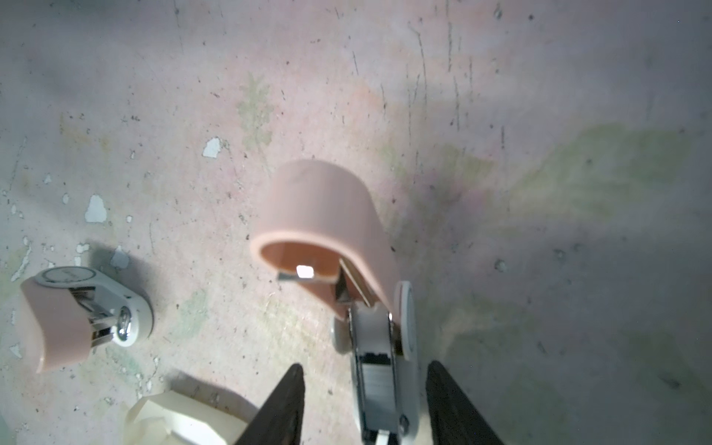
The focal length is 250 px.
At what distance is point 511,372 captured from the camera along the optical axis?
0.314ft

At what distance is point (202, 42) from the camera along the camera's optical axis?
0.432 feet

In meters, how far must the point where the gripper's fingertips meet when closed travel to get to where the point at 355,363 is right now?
0.005

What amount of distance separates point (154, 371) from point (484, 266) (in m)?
0.194

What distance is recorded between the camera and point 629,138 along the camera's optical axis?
8.3cm

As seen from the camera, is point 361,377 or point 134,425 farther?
point 134,425

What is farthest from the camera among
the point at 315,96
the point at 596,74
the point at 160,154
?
the point at 160,154

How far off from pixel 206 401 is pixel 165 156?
132 millimetres

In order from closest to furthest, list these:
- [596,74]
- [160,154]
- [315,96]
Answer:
[596,74] < [315,96] < [160,154]

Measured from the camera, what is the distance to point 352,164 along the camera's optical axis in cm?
11.1

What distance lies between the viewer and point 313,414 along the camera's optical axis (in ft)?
0.397

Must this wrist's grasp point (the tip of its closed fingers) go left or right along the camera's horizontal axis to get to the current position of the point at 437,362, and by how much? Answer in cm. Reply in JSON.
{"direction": "right", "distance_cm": 3.0}

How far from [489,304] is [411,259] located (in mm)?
33

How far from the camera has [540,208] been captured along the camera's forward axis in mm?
91

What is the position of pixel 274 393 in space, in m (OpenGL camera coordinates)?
(-0.028, -0.047, -0.078)

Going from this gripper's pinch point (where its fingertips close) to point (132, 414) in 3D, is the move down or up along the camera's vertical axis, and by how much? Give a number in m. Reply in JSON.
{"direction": "down", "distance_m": 0.039}

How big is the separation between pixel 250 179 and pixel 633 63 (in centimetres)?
15.4

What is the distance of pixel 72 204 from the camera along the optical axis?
16.7 centimetres

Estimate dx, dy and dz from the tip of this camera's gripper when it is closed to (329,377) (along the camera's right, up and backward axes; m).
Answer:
(-0.014, -0.013, -0.024)

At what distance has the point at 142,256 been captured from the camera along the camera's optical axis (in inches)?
5.94

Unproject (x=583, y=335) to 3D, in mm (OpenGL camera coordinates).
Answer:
(79, -34, -89)

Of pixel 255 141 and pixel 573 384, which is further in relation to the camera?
pixel 255 141

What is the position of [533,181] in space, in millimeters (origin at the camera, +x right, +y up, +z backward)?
(62, 18, -92)

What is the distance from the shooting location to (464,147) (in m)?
0.098

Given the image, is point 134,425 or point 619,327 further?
point 134,425

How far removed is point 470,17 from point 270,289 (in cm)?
13.9

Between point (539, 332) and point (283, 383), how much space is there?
0.304ft
